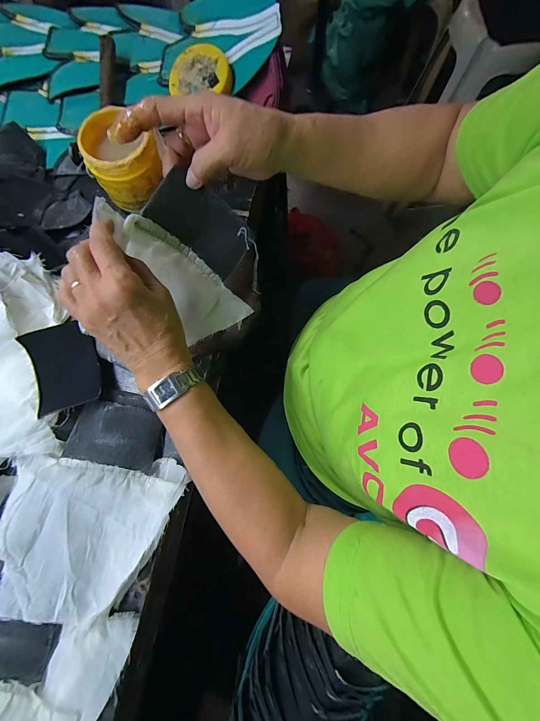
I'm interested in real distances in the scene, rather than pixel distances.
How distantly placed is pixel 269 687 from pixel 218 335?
0.486 meters

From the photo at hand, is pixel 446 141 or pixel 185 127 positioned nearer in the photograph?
pixel 185 127

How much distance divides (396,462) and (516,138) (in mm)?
256

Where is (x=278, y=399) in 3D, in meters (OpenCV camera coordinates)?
(0.014, 0.065, 0.477)

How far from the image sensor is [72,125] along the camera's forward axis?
0.442 m

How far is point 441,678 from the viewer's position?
0.483ft

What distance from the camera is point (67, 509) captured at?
1.021 ft

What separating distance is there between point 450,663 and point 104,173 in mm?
532

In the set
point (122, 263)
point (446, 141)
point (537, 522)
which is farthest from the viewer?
point (446, 141)

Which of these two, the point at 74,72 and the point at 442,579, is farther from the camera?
the point at 74,72

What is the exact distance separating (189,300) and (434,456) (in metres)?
0.294

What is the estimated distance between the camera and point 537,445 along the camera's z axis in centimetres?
14.1

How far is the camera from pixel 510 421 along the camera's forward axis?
0.157 m

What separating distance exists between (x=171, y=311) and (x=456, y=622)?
0.287 meters

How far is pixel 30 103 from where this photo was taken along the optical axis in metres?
0.456

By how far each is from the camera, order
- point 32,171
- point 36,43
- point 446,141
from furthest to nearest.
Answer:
point 36,43 → point 32,171 → point 446,141

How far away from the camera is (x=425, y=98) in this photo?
1.021 metres

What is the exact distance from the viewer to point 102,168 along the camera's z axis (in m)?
0.350

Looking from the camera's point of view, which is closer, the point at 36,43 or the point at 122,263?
the point at 122,263

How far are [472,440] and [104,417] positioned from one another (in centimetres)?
36.5

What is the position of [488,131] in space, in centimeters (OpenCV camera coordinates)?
(18.3, -19.2, 23.9)

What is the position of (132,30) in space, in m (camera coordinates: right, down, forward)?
(-0.231, -0.552, 0.476)

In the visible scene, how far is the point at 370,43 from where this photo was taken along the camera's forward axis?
1074mm
